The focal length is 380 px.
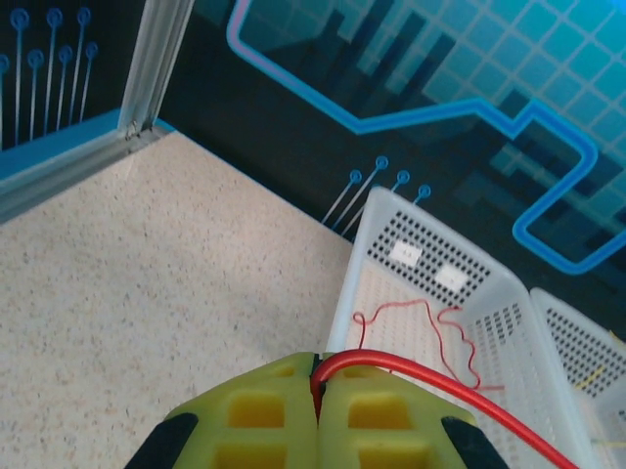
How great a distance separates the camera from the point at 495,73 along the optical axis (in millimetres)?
447

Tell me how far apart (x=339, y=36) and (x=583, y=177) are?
0.36 meters

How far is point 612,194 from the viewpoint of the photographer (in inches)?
19.06

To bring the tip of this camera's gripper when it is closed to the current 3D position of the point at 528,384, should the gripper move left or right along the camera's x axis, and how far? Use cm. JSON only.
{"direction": "right", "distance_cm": 23.6}

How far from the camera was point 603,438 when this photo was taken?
1.803 feet

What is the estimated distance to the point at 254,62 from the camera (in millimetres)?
505

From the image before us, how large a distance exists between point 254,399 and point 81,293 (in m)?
0.31

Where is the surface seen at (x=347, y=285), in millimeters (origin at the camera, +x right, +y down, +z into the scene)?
(31, 46, 336)

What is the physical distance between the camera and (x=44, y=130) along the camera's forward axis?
1.405 ft

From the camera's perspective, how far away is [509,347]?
1.538ft

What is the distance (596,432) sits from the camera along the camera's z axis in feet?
1.81

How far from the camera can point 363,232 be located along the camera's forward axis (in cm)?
41.0

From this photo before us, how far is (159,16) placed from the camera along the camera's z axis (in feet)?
1.55

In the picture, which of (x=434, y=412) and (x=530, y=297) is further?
(x=530, y=297)

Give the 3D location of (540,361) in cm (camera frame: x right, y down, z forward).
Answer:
(25.6, 14.3, 42.5)

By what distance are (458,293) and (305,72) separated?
1.237 feet

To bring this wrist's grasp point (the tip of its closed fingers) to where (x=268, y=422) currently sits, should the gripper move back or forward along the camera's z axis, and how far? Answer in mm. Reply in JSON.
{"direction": "back", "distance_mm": 23}

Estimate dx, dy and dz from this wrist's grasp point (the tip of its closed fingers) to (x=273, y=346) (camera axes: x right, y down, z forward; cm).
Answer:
(-4.1, 7.8, 28.8)

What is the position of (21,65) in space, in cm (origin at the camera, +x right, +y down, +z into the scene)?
(-27.4, -15.8, 35.4)

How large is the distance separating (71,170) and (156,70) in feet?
0.62

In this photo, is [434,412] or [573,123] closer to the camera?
[434,412]

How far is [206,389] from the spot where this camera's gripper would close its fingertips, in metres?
0.26

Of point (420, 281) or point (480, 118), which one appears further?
point (420, 281)

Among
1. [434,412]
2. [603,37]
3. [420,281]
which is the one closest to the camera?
[434,412]

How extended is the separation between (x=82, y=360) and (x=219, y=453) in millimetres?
285

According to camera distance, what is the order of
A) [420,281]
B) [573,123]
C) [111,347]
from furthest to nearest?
[420,281] > [573,123] > [111,347]

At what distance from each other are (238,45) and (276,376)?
20.24 inches
